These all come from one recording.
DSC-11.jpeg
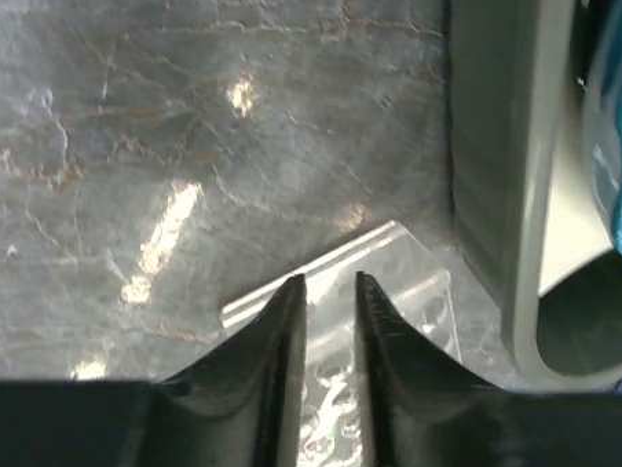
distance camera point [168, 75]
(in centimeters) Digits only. 14.7
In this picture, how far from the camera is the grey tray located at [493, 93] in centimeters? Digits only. 13.9
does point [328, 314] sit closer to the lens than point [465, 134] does nope
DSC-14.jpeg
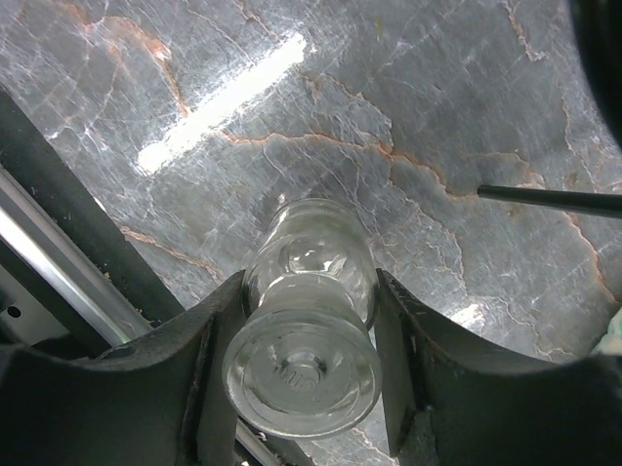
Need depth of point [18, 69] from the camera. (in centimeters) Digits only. 15.2
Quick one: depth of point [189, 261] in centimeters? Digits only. 18.0
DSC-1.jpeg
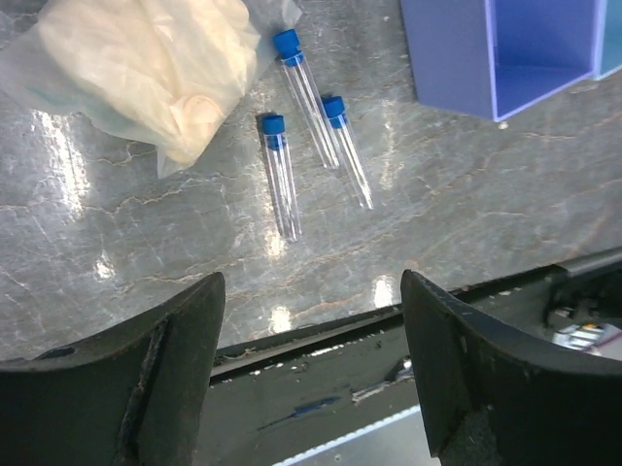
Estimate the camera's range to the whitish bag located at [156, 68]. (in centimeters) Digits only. 16.8
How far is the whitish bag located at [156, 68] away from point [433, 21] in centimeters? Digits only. 14.9
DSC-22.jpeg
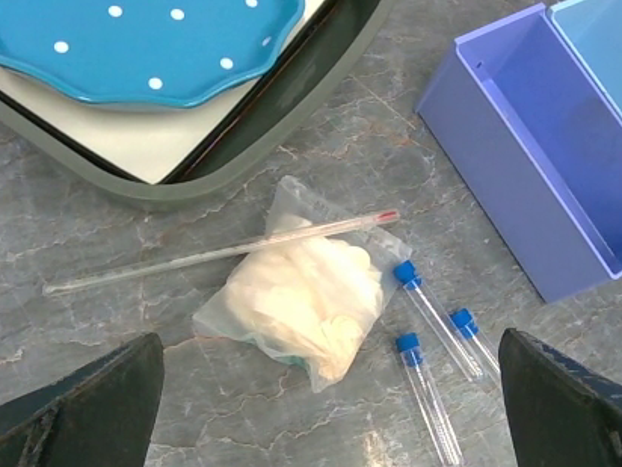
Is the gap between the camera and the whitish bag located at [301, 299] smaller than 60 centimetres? yep
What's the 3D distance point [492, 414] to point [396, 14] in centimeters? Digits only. 29.4
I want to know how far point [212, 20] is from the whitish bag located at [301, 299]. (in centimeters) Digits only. 17.1
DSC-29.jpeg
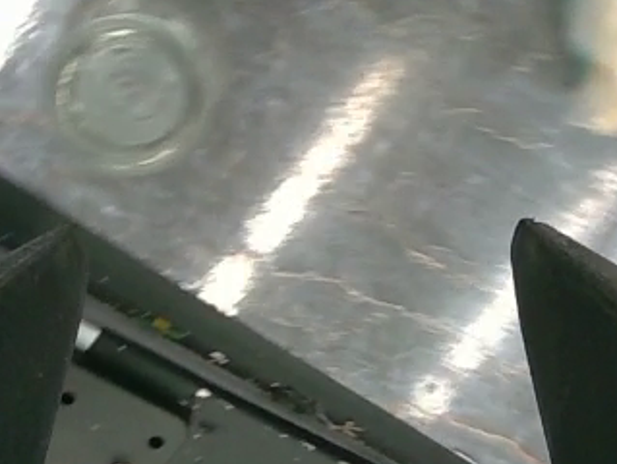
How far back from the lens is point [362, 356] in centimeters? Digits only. 31.9
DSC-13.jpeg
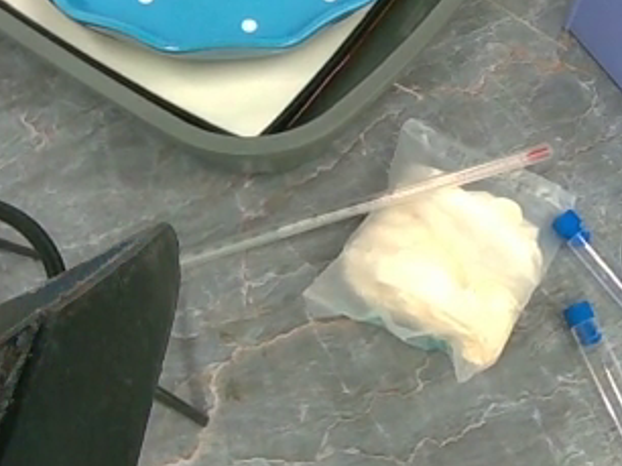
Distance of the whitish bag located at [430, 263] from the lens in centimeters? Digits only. 35.2
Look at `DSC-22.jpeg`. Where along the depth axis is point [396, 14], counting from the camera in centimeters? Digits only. 44.8
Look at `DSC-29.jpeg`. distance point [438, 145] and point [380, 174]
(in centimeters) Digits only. 2.4
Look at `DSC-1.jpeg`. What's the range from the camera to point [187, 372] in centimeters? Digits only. 10.7
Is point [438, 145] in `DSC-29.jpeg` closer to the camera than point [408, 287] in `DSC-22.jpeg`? yep
